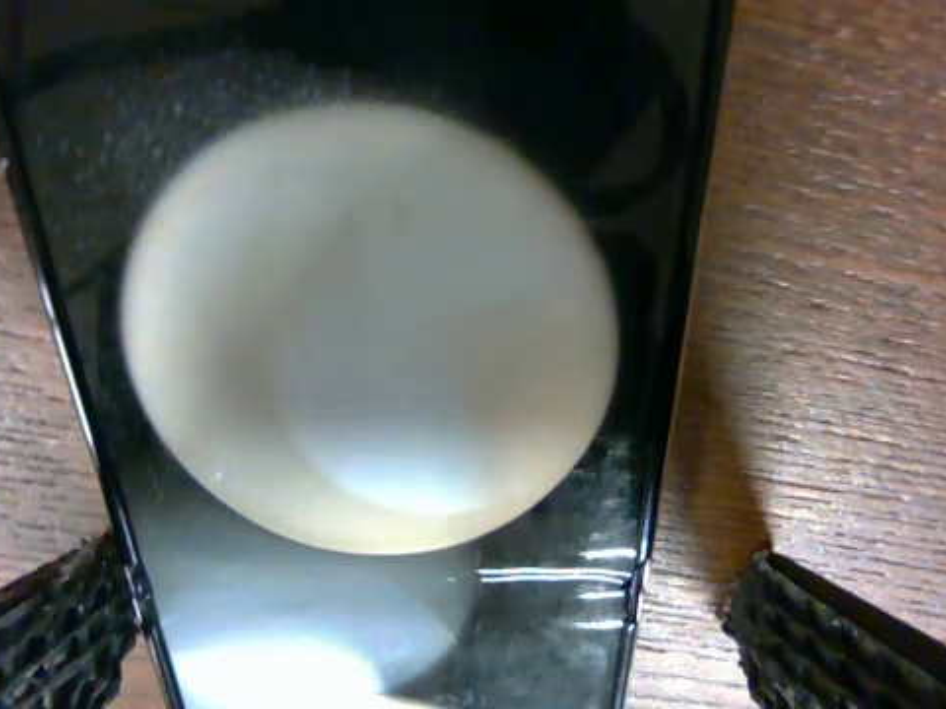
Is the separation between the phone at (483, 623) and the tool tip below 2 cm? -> Yep.
